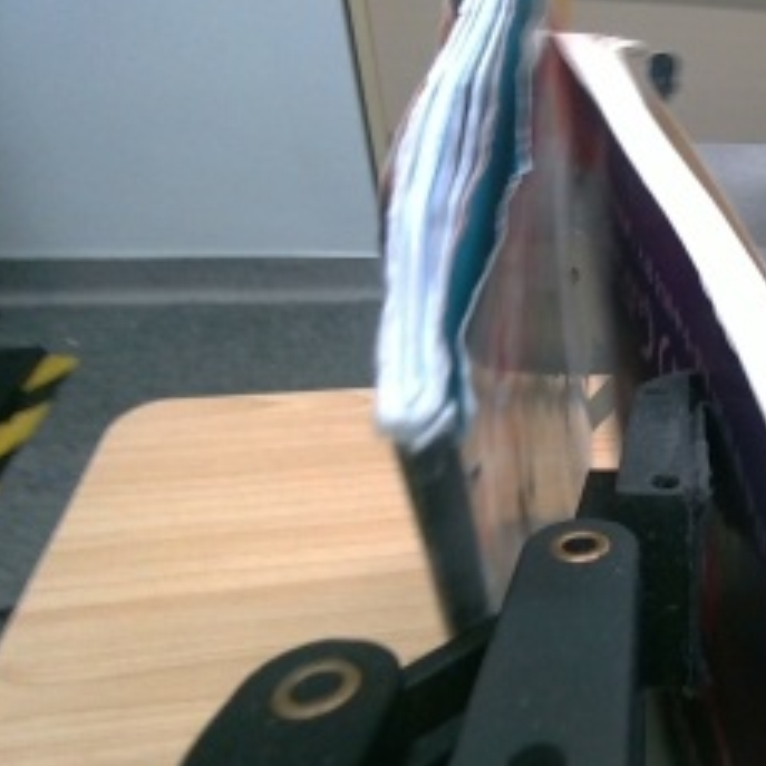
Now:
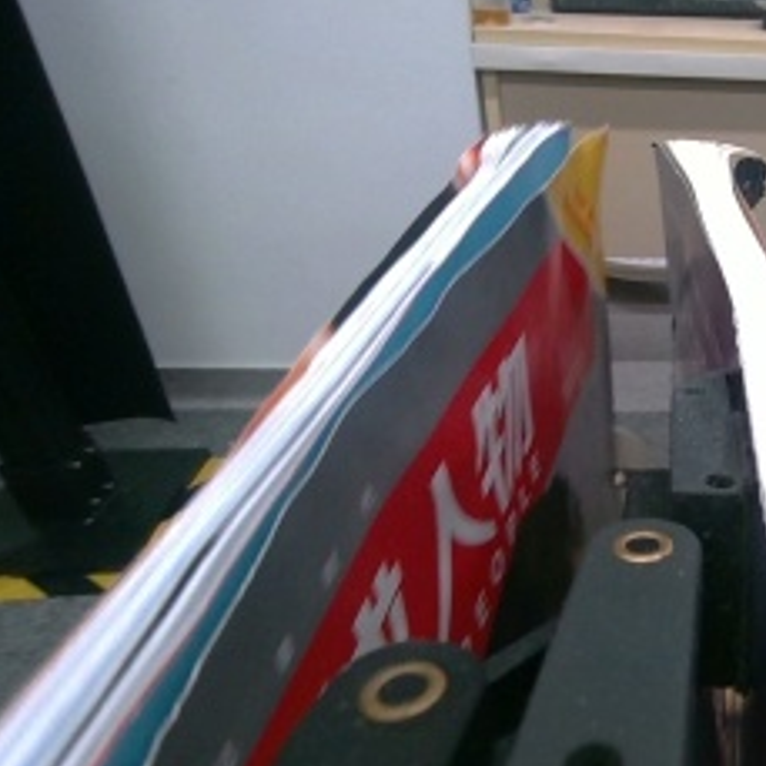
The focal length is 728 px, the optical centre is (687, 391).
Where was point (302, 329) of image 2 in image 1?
[137, 210]
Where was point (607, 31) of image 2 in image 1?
out of view
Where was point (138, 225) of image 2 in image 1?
out of view
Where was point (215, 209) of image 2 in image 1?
[12, 65]
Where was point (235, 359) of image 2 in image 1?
[61, 247]
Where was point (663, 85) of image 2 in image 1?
out of view
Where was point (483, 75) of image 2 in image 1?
out of view
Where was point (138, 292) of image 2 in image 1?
out of view
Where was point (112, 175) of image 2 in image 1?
out of view
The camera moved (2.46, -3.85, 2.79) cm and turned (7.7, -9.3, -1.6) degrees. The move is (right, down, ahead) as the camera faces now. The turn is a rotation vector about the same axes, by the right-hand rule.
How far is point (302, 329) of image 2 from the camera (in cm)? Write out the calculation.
Match in image 1: (137, 210)
Lens distortion: small
With the camera's turn undone = (137, 210) rotated by (-7.7, 9.3, 1.6) degrees = (317, 312)
Disparity in y = 312 - 329 = -17 px
Pixels from centre = 312 - 391 = -79 px
Depth = (focal length × move down - pixels from centre × move ahead) / disparity = (728 × (-3.85) - (-79) × 2.79) / (-17) = (-2802.8 - (-220.41)) / (-17) = -2582.39 / (-17) = 151.9 cm
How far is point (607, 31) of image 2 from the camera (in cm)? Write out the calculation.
Match in image 1: out of view, so can't triangulate
Estimated depth ≈ 127.4 cm
